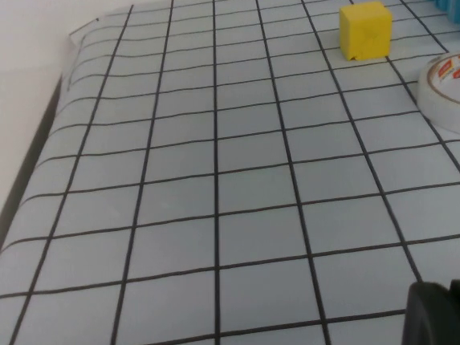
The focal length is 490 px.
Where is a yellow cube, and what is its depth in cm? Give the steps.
Pixel: (365, 29)
Edges: (339, 30), (391, 30)
Apparent span = 391 - 339 = 52 px
Physical span ≈ 4.7 cm
Distance = focal length × physical span / apparent span = 490 × 4.7 / 52 = 44.3 cm
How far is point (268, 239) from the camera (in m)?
0.296
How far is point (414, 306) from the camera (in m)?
0.110
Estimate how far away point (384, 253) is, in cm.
27.7
